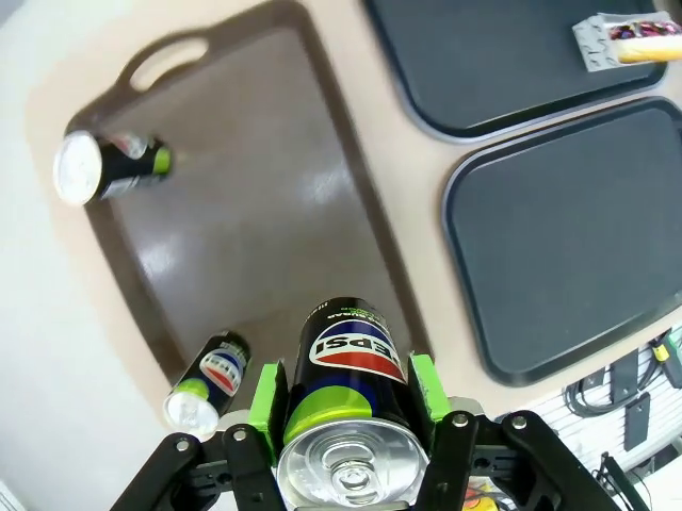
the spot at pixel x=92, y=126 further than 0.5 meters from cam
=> No.
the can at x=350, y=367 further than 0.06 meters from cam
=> Yes.
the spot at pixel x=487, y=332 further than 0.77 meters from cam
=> No.
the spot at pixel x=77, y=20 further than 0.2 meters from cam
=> Yes.
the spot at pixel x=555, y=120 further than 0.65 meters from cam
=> No.
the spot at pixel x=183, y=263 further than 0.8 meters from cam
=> No.
